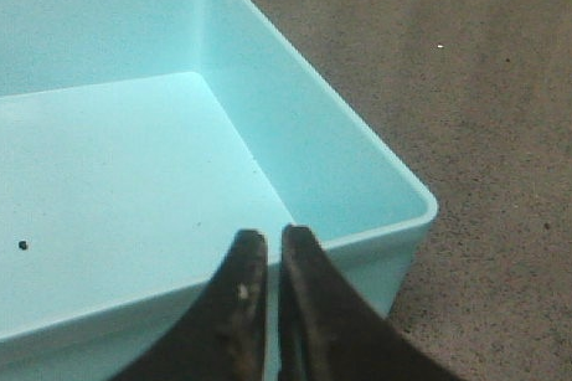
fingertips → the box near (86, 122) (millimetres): 365
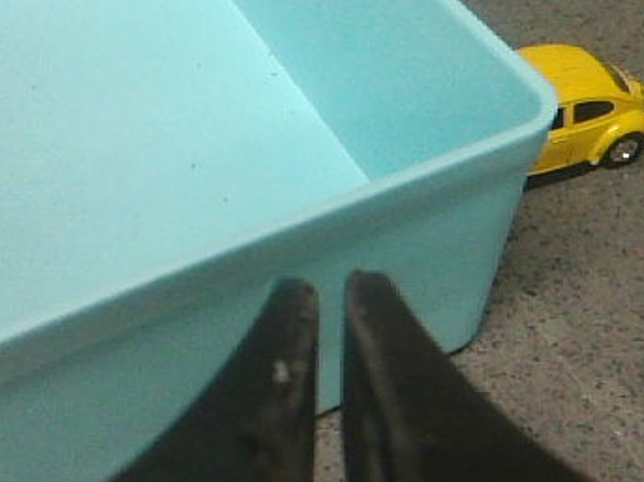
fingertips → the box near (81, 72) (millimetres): 310
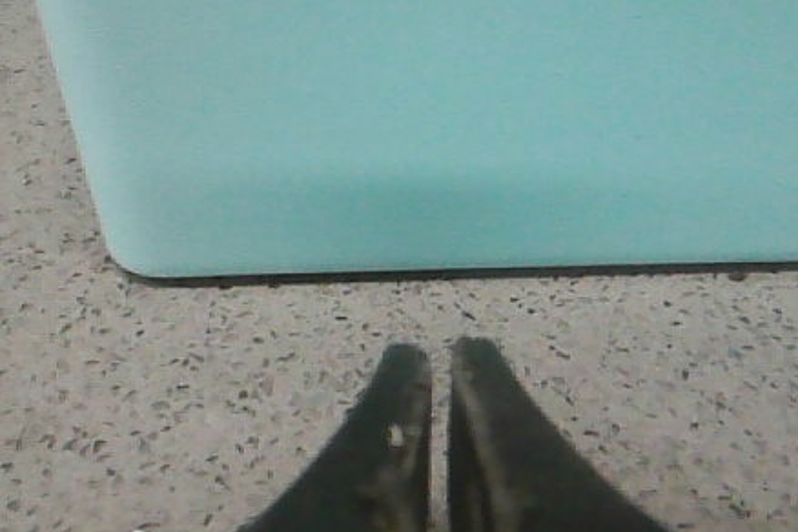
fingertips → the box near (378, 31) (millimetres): 73
